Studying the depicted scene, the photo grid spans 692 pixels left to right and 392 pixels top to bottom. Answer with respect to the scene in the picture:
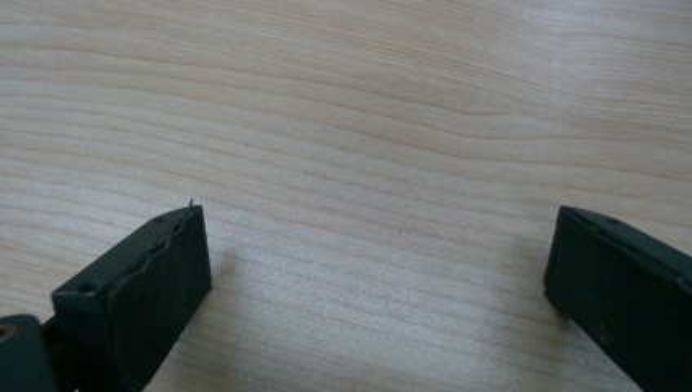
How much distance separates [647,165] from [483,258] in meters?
0.07

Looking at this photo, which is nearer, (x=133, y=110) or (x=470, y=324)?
(x=470, y=324)

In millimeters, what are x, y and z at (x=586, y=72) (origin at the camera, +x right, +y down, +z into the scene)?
(91, -46, 132)

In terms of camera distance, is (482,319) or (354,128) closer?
(482,319)

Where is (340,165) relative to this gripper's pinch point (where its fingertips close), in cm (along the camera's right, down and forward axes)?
(-1.0, -1.6, 0.1)

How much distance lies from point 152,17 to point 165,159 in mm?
74

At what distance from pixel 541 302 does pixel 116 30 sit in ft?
0.59

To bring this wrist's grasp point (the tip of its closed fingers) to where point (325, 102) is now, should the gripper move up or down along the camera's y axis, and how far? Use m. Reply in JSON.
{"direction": "up", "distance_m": 0.040}

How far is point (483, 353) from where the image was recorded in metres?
0.09

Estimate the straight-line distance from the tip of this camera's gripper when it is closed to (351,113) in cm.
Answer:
3.7

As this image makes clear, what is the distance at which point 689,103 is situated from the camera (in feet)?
0.41

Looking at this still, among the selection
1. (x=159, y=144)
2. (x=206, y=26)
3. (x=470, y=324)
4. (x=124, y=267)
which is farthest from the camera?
(x=206, y=26)

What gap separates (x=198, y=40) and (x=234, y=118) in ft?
0.15

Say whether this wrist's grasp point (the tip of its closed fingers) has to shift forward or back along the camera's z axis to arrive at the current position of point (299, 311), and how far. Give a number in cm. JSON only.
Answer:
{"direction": "back", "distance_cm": 1.9}

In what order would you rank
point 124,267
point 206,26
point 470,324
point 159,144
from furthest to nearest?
point 206,26
point 159,144
point 470,324
point 124,267

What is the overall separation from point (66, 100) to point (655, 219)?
0.20m

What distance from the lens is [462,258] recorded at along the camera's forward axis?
100mm

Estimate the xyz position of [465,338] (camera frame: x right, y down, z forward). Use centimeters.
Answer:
(3.1, 3.7, 9.0)

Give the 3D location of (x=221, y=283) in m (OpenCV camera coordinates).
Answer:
(-0.034, 0.024, 0.097)

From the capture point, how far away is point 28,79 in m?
0.13

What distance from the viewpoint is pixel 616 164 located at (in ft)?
0.37

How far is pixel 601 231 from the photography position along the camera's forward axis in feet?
0.23

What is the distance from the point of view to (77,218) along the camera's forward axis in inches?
4.15

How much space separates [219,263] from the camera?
99 millimetres

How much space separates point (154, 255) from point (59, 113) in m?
0.10

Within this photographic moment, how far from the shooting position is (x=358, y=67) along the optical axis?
134mm
